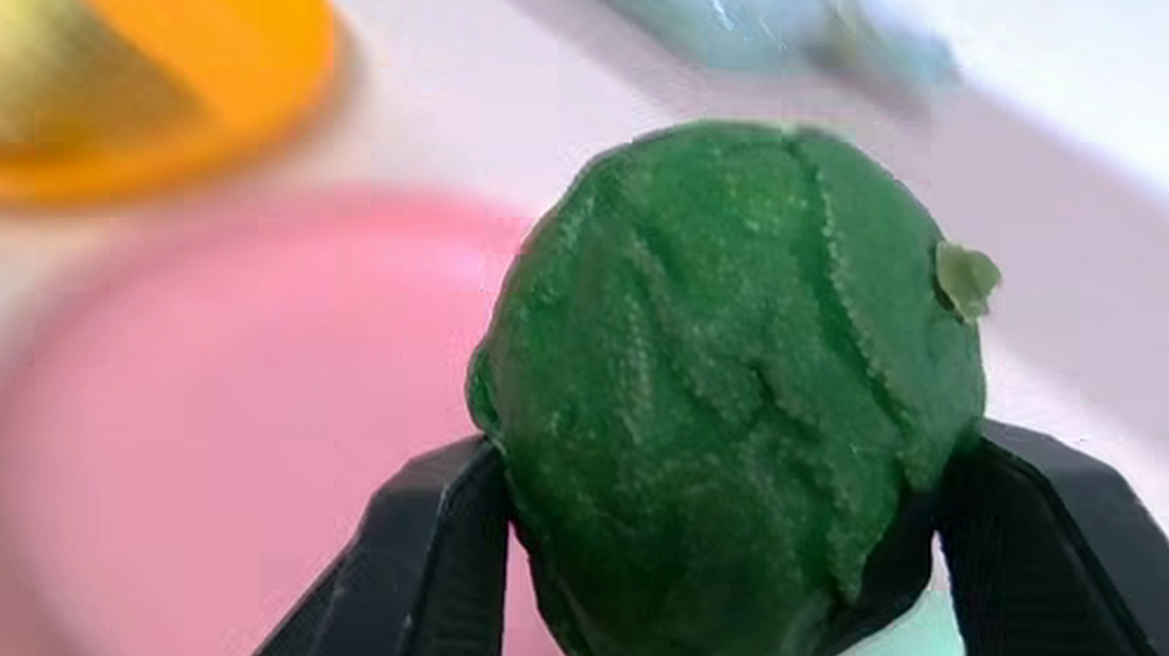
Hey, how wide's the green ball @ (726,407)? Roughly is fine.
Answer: That'd be about 4 centimeters.
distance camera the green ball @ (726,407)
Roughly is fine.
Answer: About 8 centimeters from the camera.
